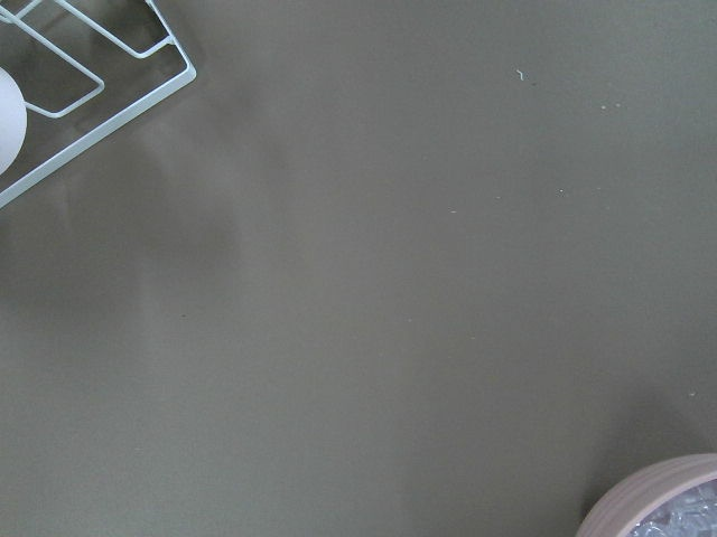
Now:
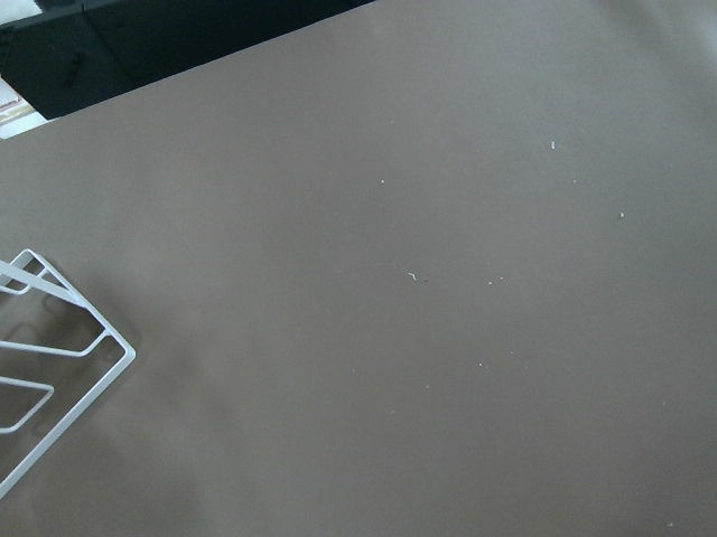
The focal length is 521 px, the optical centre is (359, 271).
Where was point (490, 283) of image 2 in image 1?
[603, 108]
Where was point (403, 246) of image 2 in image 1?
[521, 37]
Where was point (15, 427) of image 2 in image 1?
[60, 114]
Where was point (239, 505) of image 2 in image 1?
[274, 256]
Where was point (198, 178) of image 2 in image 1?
out of view
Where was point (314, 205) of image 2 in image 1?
out of view
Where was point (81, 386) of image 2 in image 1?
[133, 92]
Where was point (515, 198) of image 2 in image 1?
[668, 18]
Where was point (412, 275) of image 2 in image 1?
[520, 74]
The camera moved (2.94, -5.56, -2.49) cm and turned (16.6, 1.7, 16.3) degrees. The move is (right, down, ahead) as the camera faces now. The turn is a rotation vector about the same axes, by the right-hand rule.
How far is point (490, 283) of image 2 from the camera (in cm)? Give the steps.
Match in image 1: (603, 108)
Lens distortion: small
Corrected for the turn = (603, 108) rotated by (-16.6, -1.7, -16.3) degrees = (540, 209)
Shift in y = 209 - 283 = -74 px
Pixels from centre = 209 - 271 = -62 px
Depth = (focal length × move down - pixels from centre × move ahead) / shift = (521 × (-5.56) - (-62) × (-2.49)) / (-74) = (-2896.76 - 154.38) / (-74) = -3051.14 / (-74) = 41.2 cm
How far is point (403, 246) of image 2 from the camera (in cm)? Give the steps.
Match in image 1: (521, 37)
Lens distortion: small
Corrected for the turn = (521, 37) rotated by (-16.6, -1.7, -16.3) degrees = (446, 171)
Shift in y = 171 - 246 = -75 px
Pixels from centre = 171 - 271 = -100 px
Depth = (focal length × move down - pixels from centre × move ahead) / shift = (521 × (-5.56) - (-100) × (-2.49)) / (-75) = (-2896.76 - 249) / (-75) = -3145.76 / (-75) = 41.9 cm
